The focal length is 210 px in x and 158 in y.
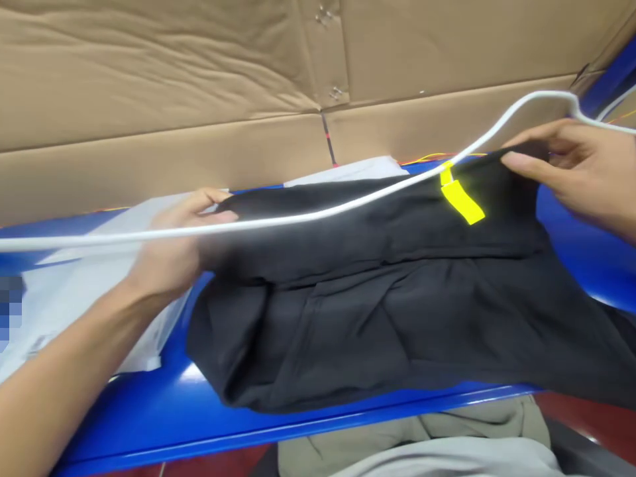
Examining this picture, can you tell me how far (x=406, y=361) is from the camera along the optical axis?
5.38 inches

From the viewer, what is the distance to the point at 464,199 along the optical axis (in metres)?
0.117

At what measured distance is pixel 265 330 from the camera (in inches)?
7.07

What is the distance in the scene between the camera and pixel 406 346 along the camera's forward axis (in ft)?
0.481

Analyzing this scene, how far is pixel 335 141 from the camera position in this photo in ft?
1.068

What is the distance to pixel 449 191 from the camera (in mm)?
118

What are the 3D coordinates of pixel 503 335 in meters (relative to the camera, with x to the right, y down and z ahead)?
(0.143, 0.100, 0.140)

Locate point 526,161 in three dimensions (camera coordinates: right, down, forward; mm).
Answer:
(185, -91, 157)

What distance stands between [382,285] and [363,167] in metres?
0.253

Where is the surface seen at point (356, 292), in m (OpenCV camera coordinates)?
(0.035, 0.064, 0.185)

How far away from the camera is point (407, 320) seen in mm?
161

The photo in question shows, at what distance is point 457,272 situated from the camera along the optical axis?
0.602 ft

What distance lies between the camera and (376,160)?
32.8 centimetres
